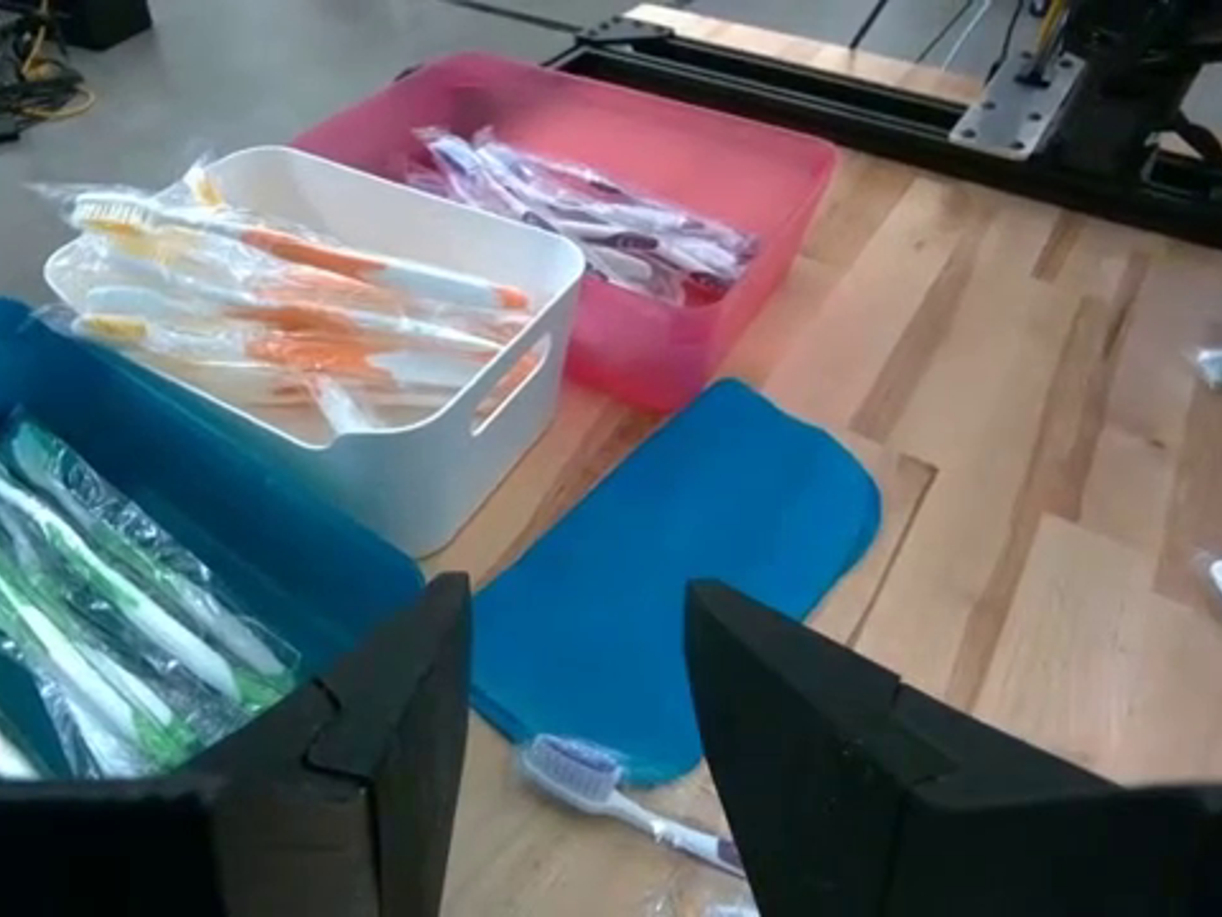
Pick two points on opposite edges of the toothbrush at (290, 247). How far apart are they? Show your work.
Actual size ≈ 18.0 cm
Opposite edges: (74, 205), (521, 292)
Size in the image = √((521 − 74)² + (292 − 205)²) = 455 px
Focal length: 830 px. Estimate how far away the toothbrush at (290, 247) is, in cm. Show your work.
Distance from the camera = focal length × actual size ÷ size in the image = 830 × 18.0 ÷ 455 = 32.8 cm
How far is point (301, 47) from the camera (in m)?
2.930
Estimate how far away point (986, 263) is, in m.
0.475
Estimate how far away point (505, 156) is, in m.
0.501
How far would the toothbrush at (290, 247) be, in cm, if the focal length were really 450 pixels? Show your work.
Distance from the camera = focal length × actual size ÷ size in the image = 450 × 18.0 ÷ 455 = 17.8 cm
